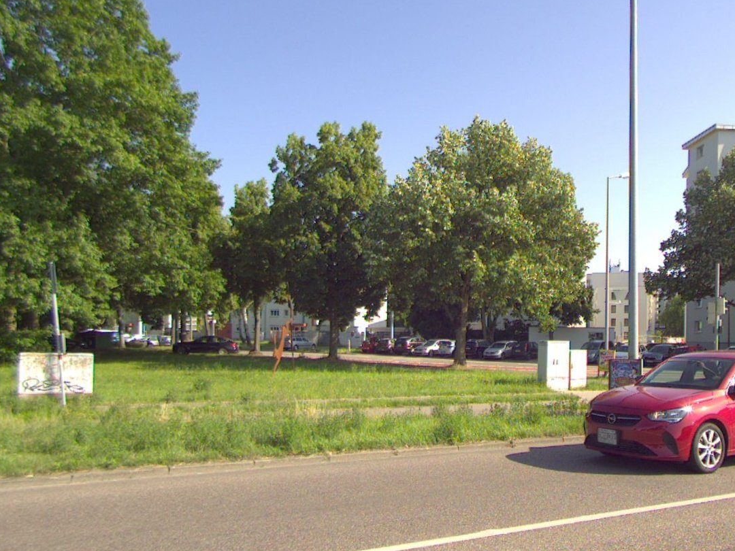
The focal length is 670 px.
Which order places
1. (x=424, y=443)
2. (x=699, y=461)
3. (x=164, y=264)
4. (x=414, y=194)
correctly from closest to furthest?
(x=699, y=461) → (x=424, y=443) → (x=414, y=194) → (x=164, y=264)

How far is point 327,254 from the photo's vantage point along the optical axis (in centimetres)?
3846

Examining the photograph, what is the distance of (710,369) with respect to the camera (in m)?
9.98

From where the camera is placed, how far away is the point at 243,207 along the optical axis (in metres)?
48.8

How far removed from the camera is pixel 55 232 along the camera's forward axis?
3165 centimetres

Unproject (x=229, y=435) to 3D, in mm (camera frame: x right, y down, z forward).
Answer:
(-1773, 2010, 8800)

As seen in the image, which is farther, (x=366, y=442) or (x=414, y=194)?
(x=414, y=194)

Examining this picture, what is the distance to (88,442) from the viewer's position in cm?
839

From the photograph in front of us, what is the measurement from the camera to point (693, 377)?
8.90 metres

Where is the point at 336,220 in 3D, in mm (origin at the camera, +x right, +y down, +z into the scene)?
(-1660, -2990, 38721)

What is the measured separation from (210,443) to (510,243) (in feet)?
85.1

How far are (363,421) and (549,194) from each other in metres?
21.6

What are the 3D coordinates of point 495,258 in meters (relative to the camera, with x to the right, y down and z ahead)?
(5.40, -0.68, 27.98)

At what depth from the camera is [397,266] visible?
32.6 m

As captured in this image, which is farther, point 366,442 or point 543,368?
point 543,368

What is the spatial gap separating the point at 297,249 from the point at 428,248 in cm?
1062

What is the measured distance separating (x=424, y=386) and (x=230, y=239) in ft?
93.7

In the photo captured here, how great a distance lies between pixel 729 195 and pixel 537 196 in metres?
29.3

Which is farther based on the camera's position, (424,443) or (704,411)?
(424,443)

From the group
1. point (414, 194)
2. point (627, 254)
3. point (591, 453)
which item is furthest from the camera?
point (414, 194)

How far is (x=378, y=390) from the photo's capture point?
1925cm

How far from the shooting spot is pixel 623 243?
513 inches

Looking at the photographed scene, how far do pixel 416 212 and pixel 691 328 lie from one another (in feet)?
174
